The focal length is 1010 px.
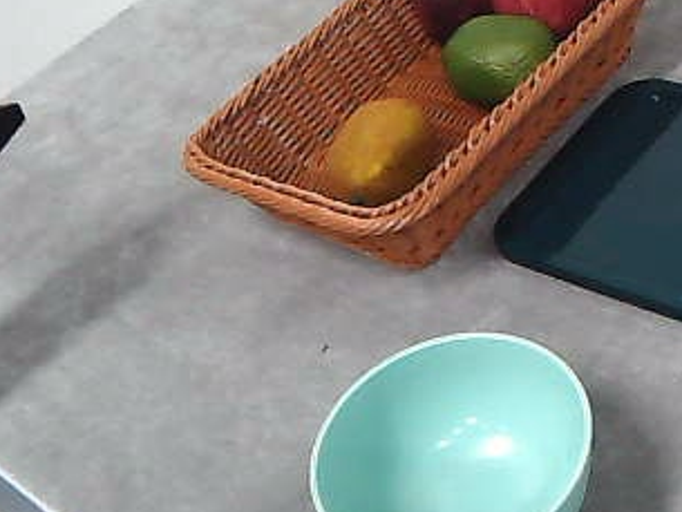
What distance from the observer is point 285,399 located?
537 millimetres

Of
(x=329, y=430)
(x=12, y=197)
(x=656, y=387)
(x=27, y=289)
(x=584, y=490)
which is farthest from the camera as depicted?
(x=12, y=197)

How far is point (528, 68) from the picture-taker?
59.9cm

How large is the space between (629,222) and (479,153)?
9.0 centimetres

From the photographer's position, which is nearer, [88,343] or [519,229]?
[519,229]

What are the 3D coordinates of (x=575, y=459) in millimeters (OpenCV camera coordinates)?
(95, 83, 398)

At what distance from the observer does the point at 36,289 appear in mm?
689

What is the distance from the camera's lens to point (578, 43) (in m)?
0.578

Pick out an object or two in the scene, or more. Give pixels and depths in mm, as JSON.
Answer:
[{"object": "mint-green ceramic bowl", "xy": [452, 450], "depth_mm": 453}]

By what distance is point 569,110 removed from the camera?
2.031ft

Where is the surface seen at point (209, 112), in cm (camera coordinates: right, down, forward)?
(-9.7, -10.6, 78.7)

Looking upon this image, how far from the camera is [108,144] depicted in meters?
0.801

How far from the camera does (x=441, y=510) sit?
1.437ft

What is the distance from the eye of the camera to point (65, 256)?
2.320ft

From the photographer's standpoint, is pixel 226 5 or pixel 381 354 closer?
pixel 381 354

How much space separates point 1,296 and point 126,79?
0.247 m

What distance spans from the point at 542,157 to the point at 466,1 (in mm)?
124

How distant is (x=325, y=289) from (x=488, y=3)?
0.222m
